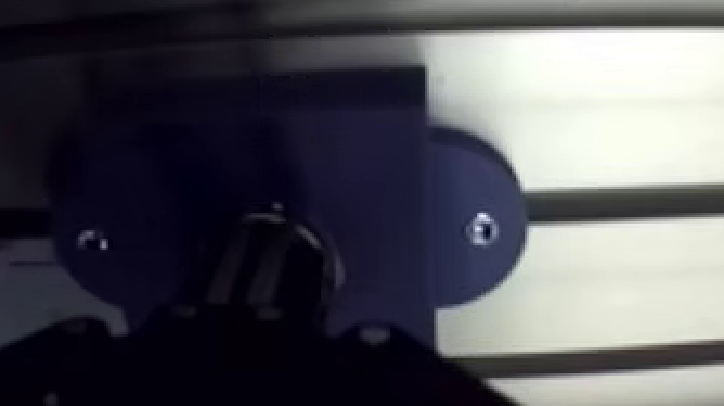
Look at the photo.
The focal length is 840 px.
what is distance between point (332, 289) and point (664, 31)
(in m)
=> About 0.095 m
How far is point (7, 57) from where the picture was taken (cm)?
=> About 19.1 cm
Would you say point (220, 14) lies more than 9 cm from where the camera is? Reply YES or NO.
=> YES
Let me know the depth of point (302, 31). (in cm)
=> About 18.6 cm
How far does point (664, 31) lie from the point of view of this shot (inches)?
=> About 7.0 in
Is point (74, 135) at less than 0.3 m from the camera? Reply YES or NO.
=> YES
